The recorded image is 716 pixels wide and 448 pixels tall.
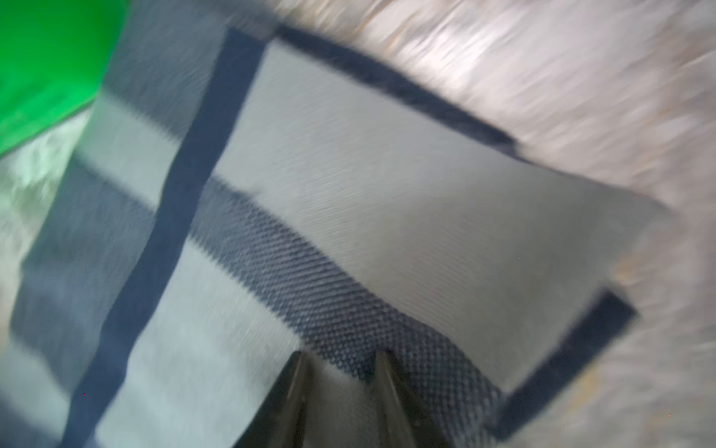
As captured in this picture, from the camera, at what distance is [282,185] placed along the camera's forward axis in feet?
0.327

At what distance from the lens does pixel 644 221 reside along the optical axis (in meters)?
0.081

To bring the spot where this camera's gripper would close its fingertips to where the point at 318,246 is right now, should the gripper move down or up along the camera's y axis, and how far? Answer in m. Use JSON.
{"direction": "up", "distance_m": 0.042}

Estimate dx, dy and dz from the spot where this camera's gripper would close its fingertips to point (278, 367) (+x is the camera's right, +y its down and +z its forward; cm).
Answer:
(-2.7, 0.2, 0.2)

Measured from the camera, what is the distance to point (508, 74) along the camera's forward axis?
93 mm

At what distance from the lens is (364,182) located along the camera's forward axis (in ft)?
0.317

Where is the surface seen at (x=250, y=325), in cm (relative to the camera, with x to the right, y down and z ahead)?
(-3.9, 3.8, 10.0)

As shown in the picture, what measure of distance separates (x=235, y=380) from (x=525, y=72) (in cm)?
15.5

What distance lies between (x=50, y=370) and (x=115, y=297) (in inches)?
1.95

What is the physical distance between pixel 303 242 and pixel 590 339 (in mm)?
102

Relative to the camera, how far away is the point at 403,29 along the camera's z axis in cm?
10.4

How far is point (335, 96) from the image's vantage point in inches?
3.97

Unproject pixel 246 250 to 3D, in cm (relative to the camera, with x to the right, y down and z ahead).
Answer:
(-4.1, 1.1, 10.2)

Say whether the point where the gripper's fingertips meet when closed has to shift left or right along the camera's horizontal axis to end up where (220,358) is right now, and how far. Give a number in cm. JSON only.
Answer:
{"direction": "left", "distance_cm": 5.2}

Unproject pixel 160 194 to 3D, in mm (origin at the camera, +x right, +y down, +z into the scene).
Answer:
(-81, -11, 109)

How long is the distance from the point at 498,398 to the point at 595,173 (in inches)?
3.08

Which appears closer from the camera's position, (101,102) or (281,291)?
(281,291)

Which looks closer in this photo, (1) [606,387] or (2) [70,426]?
(1) [606,387]

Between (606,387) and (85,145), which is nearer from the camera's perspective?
(606,387)

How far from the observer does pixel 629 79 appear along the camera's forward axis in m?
0.083

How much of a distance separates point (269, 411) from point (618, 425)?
111 millimetres

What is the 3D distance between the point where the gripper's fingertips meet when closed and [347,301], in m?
0.023

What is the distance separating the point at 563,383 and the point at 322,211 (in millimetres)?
99

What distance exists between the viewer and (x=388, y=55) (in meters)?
0.105

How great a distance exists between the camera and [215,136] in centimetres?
10.5
